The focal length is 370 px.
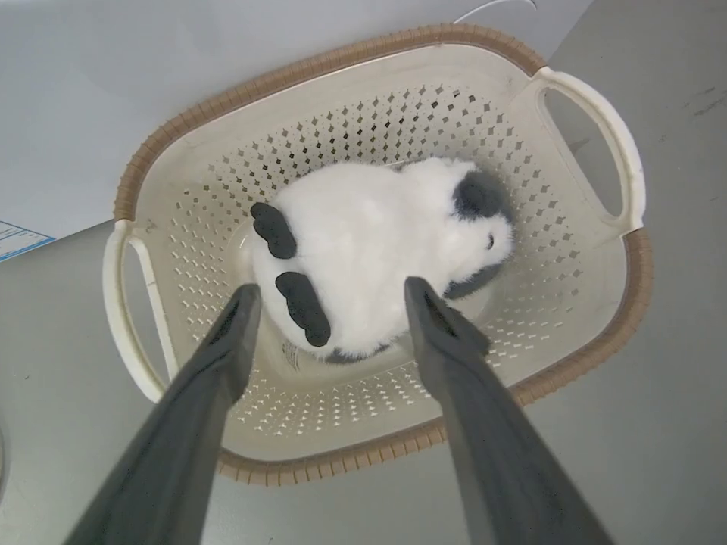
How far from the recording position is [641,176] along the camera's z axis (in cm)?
21.4

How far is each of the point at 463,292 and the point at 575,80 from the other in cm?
16.2

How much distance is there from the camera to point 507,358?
25.6 centimetres

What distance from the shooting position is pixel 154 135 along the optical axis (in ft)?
0.728

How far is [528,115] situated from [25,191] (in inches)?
14.75

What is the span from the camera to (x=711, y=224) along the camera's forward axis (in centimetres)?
39.4

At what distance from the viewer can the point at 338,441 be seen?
0.207 m

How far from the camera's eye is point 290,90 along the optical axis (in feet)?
0.809

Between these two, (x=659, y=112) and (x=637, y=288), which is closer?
(x=637, y=288)

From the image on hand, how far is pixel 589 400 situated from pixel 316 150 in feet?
1.114

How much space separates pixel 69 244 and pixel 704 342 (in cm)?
64.5

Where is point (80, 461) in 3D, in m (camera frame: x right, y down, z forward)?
(-0.273, 0.184, 0.330)

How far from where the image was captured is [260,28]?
0.204 metres

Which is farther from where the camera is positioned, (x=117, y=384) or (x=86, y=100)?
(x=117, y=384)

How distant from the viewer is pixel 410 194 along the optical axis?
270mm

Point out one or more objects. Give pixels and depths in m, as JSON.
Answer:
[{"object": "cream perforated plastic basket", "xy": [334, 60], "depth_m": 0.243}, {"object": "fluffy black-and-white plush toy", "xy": [379, 226], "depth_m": 0.247}]

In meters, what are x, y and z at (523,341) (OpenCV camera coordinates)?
(0.111, 0.049, 0.270)
